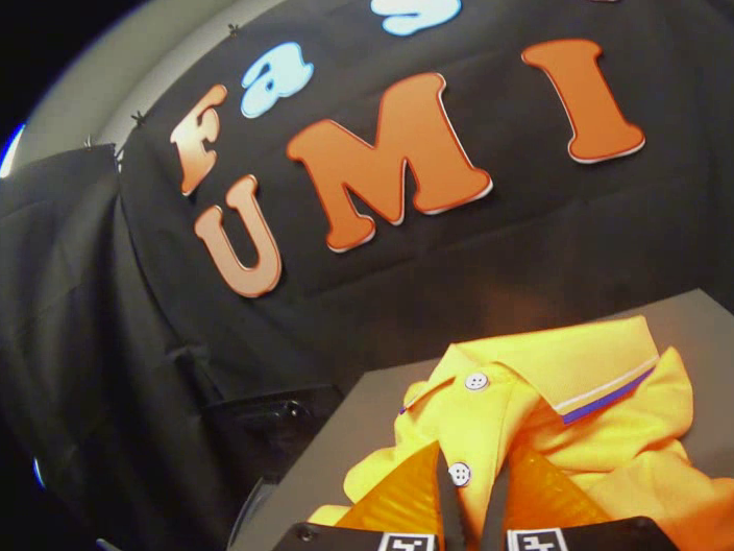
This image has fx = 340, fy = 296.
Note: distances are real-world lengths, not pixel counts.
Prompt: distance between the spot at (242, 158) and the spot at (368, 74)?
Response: 0.282 meters

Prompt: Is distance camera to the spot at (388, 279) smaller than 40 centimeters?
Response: No

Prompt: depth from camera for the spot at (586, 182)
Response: 0.369 meters

